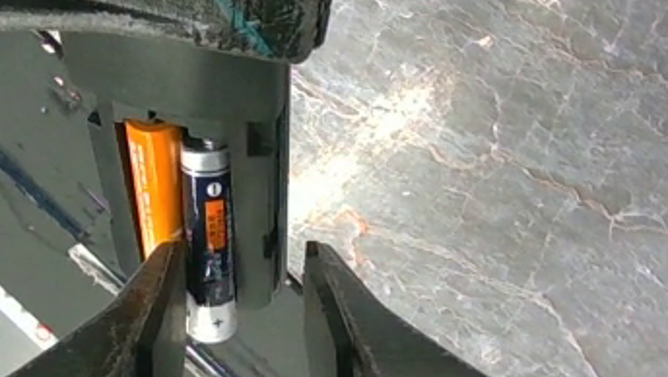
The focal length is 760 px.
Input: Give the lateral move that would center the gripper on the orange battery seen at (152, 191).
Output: left: 1.7 centimeters
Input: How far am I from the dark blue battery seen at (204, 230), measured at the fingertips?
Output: 1.0 centimeters
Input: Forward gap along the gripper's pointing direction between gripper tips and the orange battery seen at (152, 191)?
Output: 0.5 centimeters
